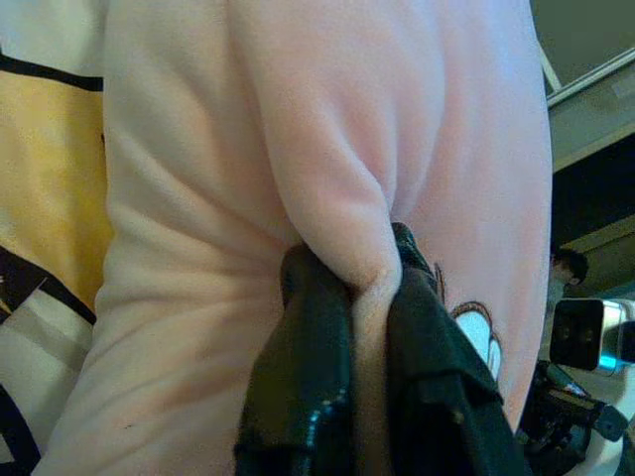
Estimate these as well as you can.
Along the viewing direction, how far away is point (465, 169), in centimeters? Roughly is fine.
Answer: 11 centimeters
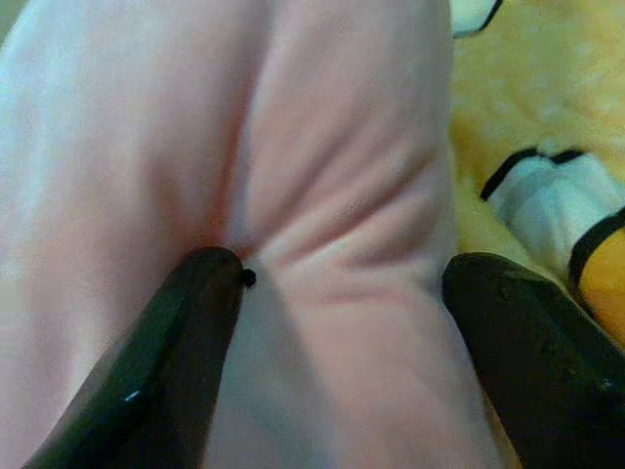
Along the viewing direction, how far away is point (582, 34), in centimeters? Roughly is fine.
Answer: 24 centimeters
